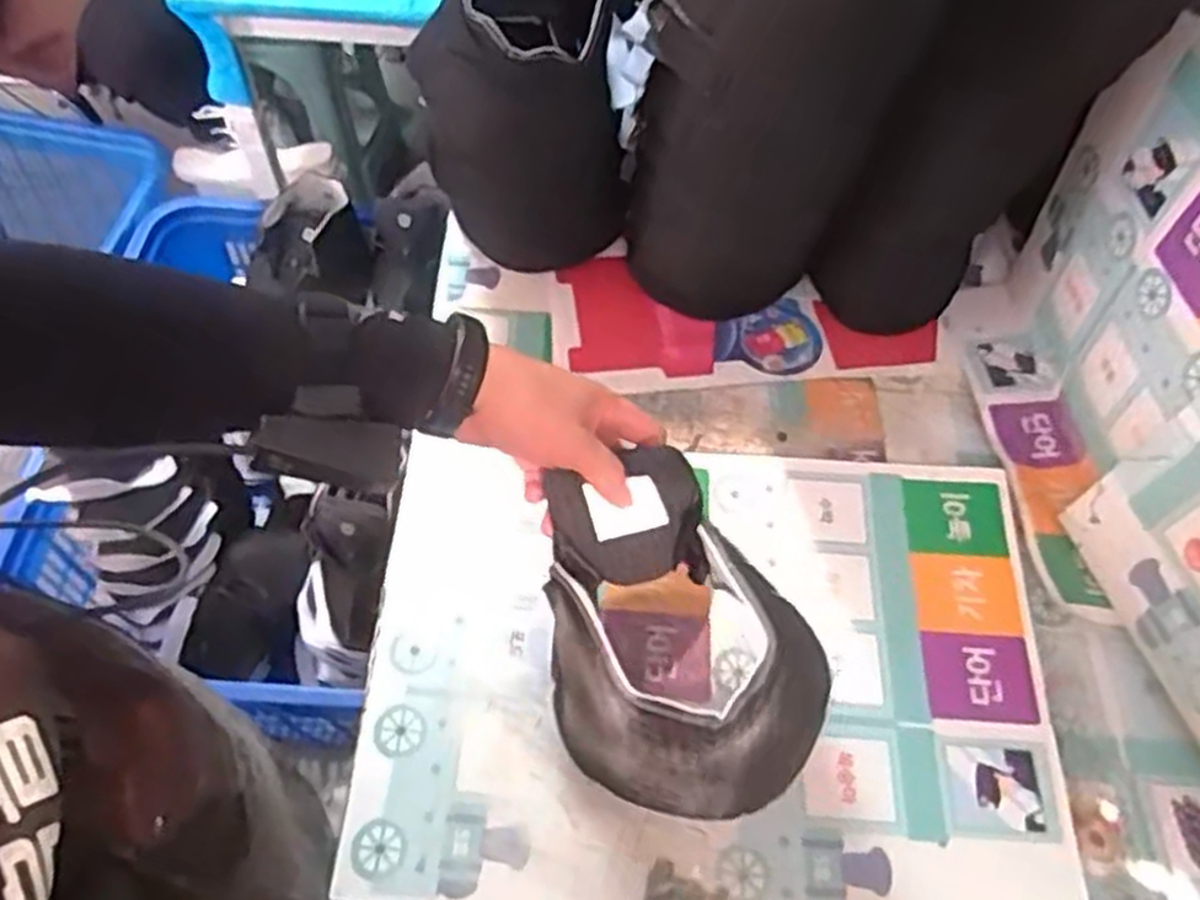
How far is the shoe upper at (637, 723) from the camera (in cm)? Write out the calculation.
Endpoints: (676, 450), (676, 817)
Actual span ≈ 21.6 cm
Span in pixels = 817 − 450 = 367 px
Focal length ≈ 930 px
Depth = focal length × actual span / span in pixels = 930 × 21.6 / 367 = 54.7 cm
